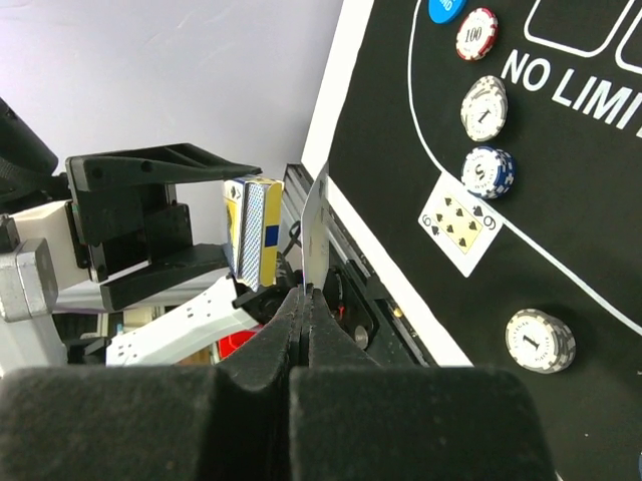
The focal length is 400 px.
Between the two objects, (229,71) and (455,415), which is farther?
(229,71)

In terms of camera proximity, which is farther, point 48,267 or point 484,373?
point 48,267

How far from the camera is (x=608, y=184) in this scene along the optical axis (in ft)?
0.819

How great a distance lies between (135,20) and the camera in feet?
1.726

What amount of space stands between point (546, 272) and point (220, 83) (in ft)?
1.760

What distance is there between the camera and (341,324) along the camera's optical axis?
0.550m

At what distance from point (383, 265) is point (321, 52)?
38.4 centimetres

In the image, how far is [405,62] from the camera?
434mm

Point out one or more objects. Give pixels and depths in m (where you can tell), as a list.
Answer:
- single playing card (317, 225)
- deck box (254, 231): 0.241 m

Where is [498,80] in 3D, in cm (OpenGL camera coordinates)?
(14.3, 13.3, -32.1)

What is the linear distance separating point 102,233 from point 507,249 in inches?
12.03

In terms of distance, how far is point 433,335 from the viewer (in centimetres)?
39.8

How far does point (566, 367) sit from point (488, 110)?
0.201 metres

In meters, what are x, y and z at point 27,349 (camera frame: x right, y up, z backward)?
(-0.312, -0.112, -0.410)

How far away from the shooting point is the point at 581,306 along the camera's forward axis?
0.873ft

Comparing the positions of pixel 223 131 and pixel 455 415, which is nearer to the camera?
pixel 455 415

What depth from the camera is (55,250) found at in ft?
0.826

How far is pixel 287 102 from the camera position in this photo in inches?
26.53
